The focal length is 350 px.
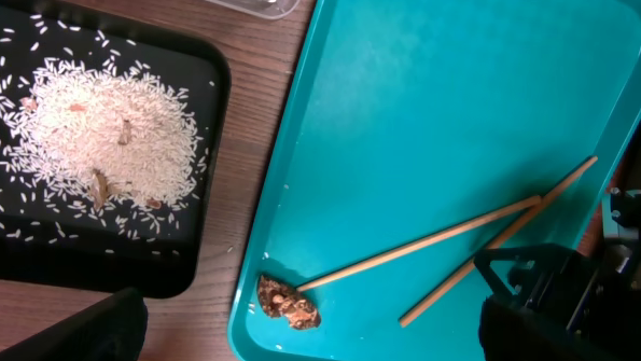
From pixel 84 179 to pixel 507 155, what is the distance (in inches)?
13.82

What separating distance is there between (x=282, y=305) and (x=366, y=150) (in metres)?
0.149

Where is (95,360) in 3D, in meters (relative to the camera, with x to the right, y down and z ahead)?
(-0.049, 0.039, 0.074)

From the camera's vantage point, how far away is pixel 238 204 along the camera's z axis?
28.8 cm

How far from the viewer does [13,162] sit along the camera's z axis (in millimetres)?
247

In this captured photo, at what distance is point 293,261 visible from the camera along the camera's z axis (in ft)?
1.007

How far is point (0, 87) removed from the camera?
0.235 meters

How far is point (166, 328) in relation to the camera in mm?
304

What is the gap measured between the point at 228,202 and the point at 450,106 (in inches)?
7.94

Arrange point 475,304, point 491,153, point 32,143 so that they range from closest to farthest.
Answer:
point 32,143, point 491,153, point 475,304

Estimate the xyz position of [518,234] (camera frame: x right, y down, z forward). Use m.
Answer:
(0.192, 0.052, 0.340)

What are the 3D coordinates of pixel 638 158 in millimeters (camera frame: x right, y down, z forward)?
(299, -20, 332)

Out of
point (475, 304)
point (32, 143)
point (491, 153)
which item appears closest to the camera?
point (32, 143)

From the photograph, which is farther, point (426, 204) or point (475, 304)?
point (475, 304)

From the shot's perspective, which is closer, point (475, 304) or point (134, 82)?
point (134, 82)

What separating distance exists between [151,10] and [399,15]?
18.2 cm

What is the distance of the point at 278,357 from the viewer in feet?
1.059

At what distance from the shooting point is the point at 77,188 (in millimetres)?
258

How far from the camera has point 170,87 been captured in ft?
0.833

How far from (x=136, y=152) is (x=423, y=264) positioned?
26.5 centimetres

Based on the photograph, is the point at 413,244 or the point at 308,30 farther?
the point at 413,244

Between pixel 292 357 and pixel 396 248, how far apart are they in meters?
0.143

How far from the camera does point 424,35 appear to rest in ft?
0.913
